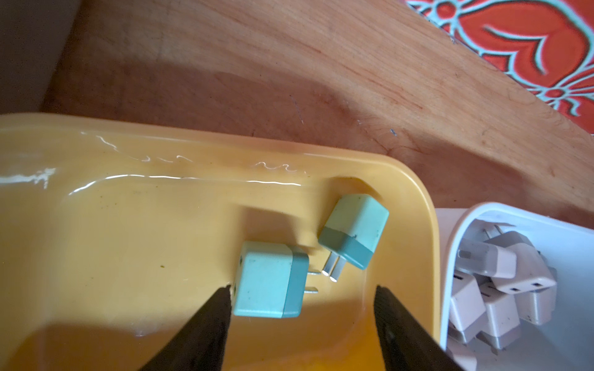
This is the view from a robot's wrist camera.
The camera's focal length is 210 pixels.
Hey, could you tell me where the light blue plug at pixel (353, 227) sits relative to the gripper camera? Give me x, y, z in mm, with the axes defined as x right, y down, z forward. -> (37, 31, 143)
